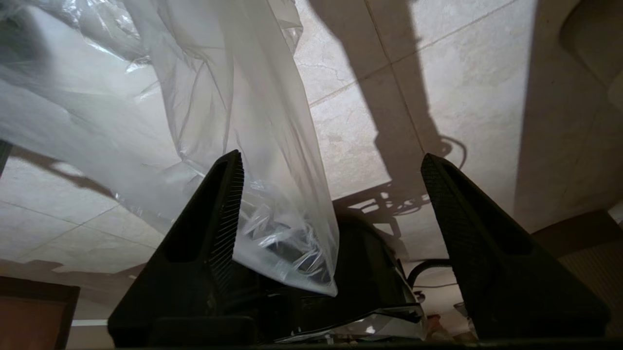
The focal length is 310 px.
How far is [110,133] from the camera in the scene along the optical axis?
1.320ft

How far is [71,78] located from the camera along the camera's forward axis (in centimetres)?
33.6

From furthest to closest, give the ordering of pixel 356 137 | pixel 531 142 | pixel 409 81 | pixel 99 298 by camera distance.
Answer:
pixel 99 298, pixel 531 142, pixel 356 137, pixel 409 81

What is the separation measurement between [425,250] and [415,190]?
1.424 ft

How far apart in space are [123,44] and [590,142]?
0.859m

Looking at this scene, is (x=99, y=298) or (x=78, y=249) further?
(x=99, y=298)

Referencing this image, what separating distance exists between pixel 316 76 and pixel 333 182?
0.258 m

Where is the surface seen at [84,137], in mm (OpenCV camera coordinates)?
(-289, -50, 398)

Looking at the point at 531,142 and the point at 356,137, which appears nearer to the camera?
the point at 356,137

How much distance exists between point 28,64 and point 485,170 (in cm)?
76.1

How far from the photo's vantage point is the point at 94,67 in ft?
1.098

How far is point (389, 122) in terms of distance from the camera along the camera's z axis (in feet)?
1.633

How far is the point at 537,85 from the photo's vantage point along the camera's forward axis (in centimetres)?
48.2

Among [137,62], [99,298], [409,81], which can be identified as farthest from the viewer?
[99,298]

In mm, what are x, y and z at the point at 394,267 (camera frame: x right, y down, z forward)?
(209, 228, 789)

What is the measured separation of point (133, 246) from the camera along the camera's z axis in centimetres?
69.2

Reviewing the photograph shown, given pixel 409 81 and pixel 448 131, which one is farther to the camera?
pixel 448 131

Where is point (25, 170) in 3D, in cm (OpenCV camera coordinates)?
(-41.2, -0.9, 44.9)

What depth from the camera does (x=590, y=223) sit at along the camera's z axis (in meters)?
1.031

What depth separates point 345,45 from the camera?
14.57 inches

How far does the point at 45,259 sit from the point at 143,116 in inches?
20.46

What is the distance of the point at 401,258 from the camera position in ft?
3.513

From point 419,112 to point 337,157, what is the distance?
0.155 m
